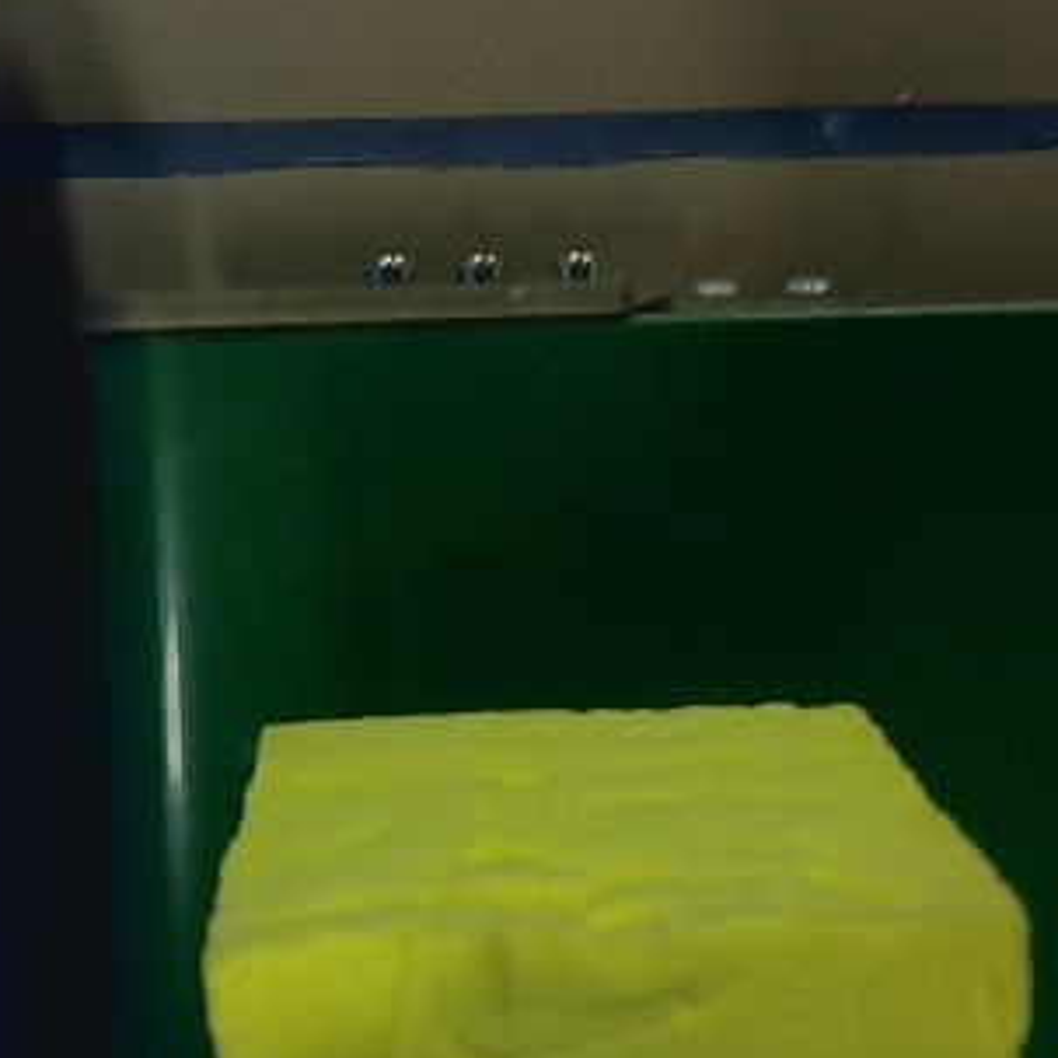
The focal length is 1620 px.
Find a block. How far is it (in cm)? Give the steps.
Location: (623, 1017)
Endpoints: (211, 1014), (1028, 1014)
Size in pixels = 1028 − 211 = 817 px
True size ≈ 6.4 cm
Distance = focal length × true size / size in pixels = 1620 × 6.4 / 817 = 12.7 cm
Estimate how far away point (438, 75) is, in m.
0.33
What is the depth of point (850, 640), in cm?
25.7
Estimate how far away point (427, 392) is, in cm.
25.4
